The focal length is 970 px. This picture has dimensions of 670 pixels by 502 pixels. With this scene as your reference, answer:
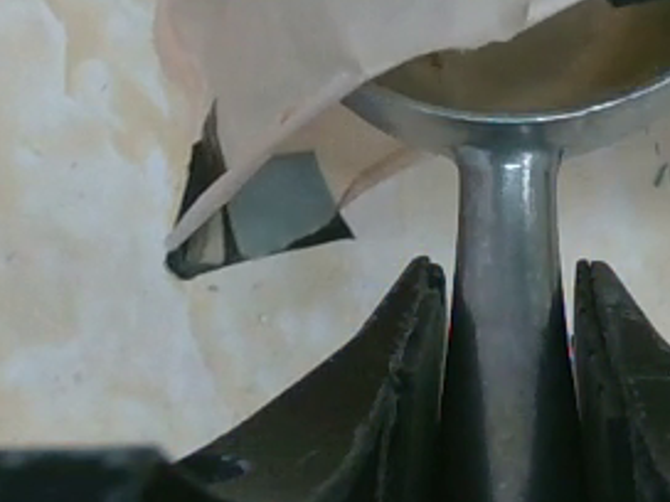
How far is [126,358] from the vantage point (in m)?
0.281

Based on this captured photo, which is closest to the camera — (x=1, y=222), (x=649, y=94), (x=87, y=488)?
(x=87, y=488)

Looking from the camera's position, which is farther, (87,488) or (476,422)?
(476,422)

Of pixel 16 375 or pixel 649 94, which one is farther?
pixel 16 375

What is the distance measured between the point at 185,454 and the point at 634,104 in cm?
19.5

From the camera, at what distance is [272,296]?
265 mm

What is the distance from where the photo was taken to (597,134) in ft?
0.410

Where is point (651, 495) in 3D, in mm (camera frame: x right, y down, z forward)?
(24, 19, 72)

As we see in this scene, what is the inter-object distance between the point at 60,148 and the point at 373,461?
0.688ft

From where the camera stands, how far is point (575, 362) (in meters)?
0.126

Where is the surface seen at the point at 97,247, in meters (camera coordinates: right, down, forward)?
(-0.062, -0.002, 0.275)

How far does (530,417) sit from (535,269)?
0.020 metres

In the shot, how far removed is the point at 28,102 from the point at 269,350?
0.092 metres

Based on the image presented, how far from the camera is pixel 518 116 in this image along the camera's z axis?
0.122m

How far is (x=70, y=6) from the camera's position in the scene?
0.855ft

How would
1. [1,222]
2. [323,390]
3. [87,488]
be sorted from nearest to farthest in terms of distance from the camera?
[87,488] → [323,390] → [1,222]

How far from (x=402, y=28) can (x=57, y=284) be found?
0.192 meters

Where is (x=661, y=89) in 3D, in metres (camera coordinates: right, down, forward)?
(0.043, -0.021, 0.120)

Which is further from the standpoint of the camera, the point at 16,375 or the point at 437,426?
the point at 16,375

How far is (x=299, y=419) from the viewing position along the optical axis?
0.092 metres

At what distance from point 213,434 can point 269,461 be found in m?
0.203

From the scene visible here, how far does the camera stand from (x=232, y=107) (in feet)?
0.447

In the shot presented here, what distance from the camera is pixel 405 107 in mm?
127
